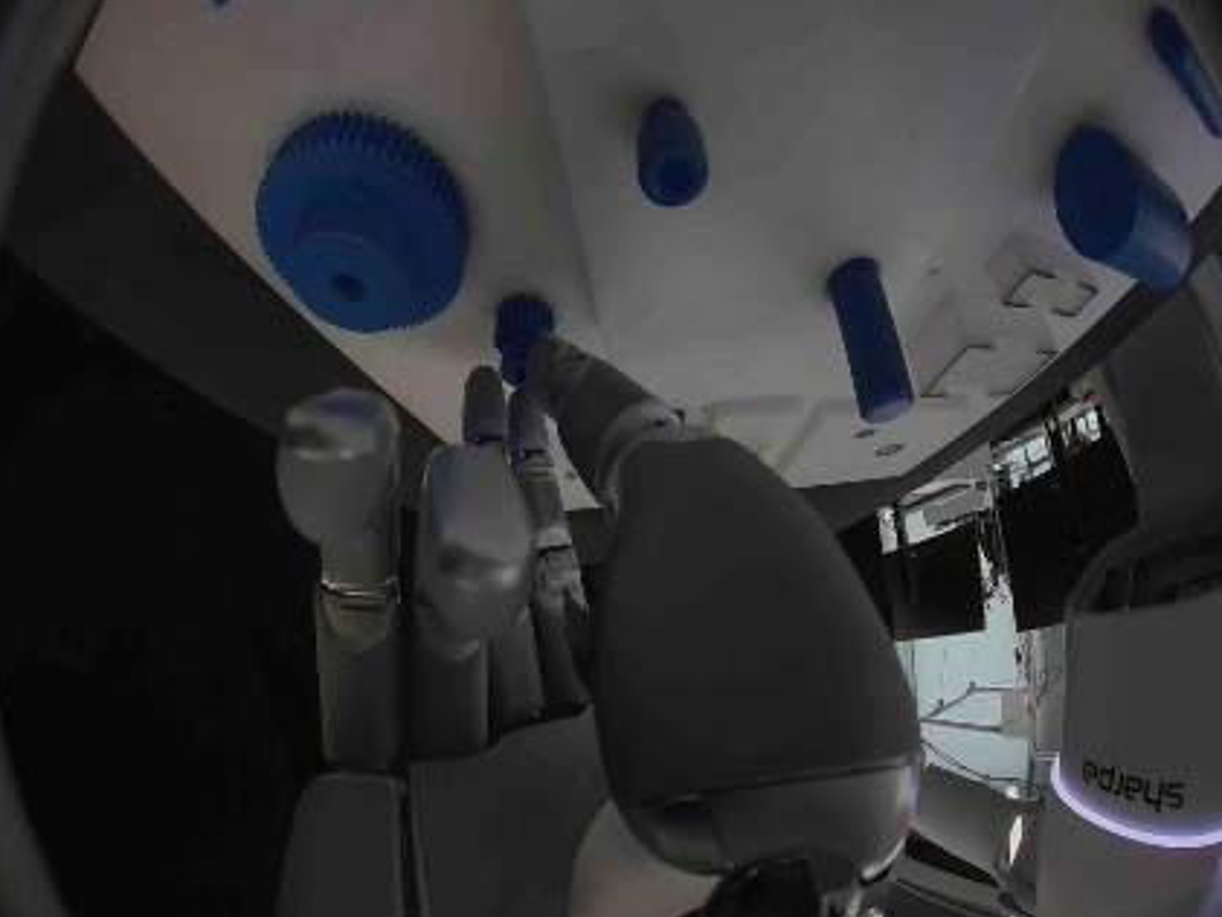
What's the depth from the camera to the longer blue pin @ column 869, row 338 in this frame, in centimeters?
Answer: 8.9 cm.
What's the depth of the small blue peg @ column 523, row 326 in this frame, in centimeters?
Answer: 12.5 cm.
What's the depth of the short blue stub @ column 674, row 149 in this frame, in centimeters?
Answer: 5.7 cm.
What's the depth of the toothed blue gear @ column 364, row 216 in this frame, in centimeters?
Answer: 7.1 cm.
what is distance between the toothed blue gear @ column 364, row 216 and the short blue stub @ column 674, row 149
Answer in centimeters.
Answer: 6.9 cm.
